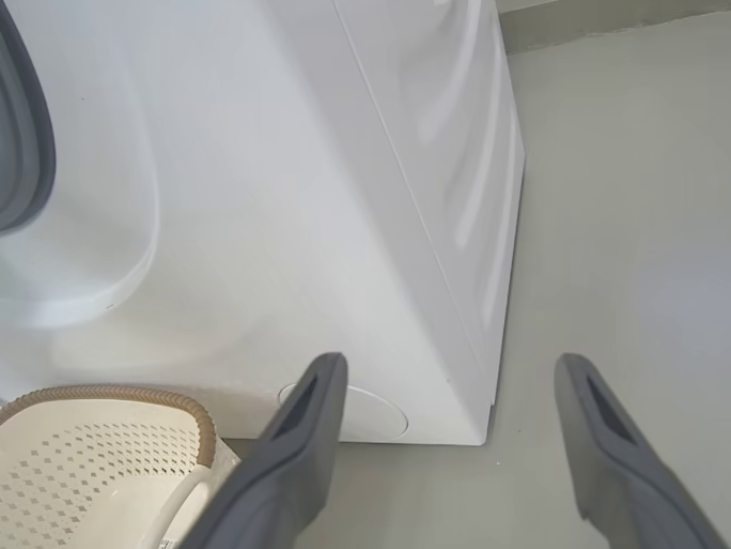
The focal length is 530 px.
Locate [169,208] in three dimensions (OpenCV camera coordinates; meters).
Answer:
(-0.100, -0.034, 0.284)

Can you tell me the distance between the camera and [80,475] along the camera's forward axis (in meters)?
0.553

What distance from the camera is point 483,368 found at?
16.09 inches

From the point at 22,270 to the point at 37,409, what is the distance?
175mm

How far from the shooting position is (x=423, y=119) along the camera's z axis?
0.320 m

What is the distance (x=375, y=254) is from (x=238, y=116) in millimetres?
91

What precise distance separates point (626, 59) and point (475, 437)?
59.9 centimetres

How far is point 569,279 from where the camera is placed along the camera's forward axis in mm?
506

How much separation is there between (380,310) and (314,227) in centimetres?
6.8

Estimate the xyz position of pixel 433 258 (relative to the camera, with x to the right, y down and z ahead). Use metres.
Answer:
(0.042, -0.010, 0.324)

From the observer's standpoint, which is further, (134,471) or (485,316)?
(134,471)

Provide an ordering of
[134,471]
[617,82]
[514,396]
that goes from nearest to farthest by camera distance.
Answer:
[514,396]
[134,471]
[617,82]

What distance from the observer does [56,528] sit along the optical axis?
21.04 inches

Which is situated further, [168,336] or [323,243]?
[168,336]

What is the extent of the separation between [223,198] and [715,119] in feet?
1.904

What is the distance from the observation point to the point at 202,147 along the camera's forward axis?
24.6cm

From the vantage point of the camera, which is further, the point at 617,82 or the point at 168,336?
the point at 617,82

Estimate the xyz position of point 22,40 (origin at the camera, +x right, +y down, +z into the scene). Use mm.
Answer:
(-153, -105, 251)

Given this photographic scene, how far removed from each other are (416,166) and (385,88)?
50 mm

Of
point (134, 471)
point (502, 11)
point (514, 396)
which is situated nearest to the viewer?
point (514, 396)

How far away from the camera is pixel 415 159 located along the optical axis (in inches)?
11.96

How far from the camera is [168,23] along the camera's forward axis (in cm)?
20.4

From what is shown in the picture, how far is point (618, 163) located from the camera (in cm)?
58.4
